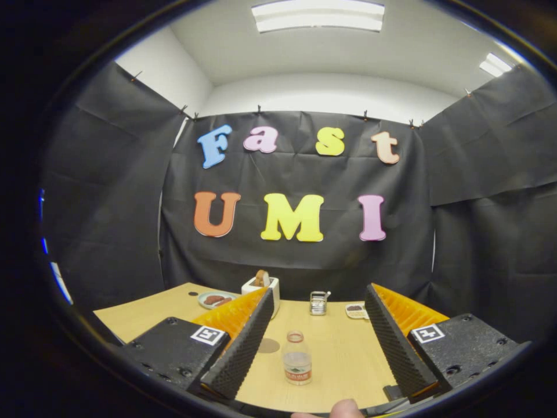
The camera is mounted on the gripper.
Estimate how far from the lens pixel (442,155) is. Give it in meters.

0.810

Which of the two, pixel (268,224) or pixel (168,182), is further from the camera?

pixel (168,182)

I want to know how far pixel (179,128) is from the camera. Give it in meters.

1.428

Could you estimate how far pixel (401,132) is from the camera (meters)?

1.077

